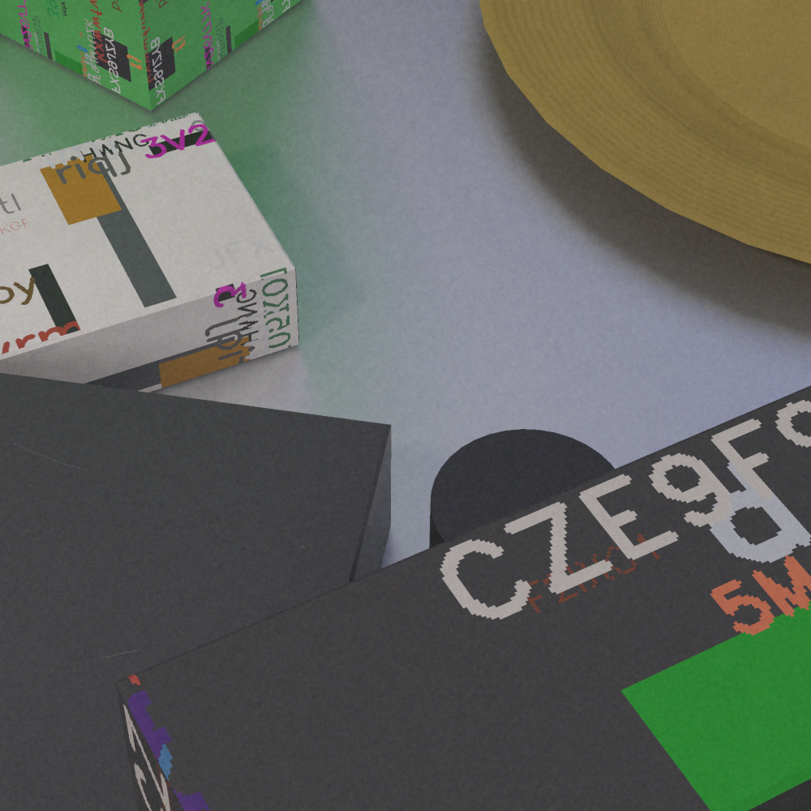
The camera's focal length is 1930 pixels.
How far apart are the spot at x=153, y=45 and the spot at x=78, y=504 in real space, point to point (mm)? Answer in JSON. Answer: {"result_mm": 177}
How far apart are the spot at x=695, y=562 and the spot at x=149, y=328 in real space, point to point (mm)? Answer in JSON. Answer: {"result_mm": 276}
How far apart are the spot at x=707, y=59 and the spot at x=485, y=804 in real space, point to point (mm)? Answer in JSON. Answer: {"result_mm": 411}
